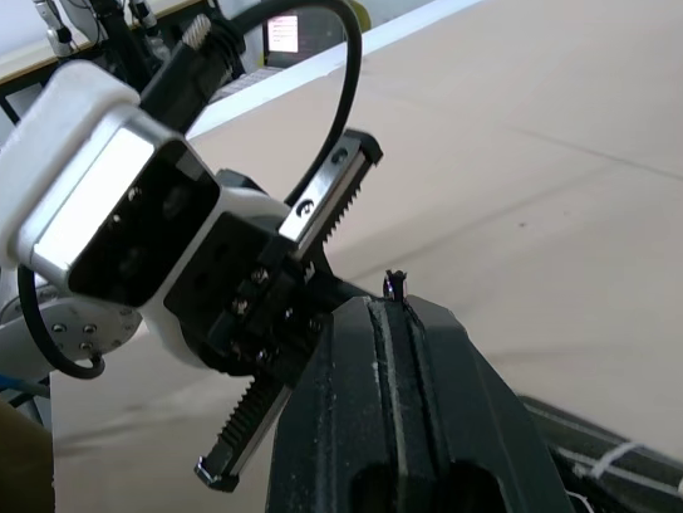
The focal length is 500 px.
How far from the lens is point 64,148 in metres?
0.103

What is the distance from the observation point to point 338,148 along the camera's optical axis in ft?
0.489

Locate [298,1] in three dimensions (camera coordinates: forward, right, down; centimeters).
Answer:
(14.3, -1.2, -7.3)

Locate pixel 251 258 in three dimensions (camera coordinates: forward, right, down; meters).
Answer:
(0.147, -0.026, 0.001)

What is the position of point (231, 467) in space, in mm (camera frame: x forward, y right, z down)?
(154, -34, 66)

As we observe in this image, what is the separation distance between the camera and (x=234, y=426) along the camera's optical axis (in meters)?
0.156

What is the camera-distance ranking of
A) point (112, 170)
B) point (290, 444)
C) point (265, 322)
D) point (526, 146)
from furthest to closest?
point (526, 146), point (265, 322), point (112, 170), point (290, 444)

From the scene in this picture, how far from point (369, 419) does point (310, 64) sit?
749mm

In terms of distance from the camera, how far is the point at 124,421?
0.906 ft

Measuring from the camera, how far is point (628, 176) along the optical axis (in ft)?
1.047

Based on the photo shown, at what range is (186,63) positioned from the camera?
0.119 metres

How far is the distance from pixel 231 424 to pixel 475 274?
0.580 feet

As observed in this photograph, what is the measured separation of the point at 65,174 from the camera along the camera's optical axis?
104mm

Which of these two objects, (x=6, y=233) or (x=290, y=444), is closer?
(x=290, y=444)

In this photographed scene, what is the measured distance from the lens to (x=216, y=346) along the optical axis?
141 millimetres

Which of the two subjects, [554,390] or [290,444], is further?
[554,390]

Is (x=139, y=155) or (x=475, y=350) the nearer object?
(x=475, y=350)

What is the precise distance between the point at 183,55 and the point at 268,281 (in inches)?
2.41

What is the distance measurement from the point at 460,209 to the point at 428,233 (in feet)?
0.103

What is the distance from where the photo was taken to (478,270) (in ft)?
0.946

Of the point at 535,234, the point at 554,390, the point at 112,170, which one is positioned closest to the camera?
the point at 112,170

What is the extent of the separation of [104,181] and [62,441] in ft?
0.792

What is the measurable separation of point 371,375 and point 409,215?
0.954ft
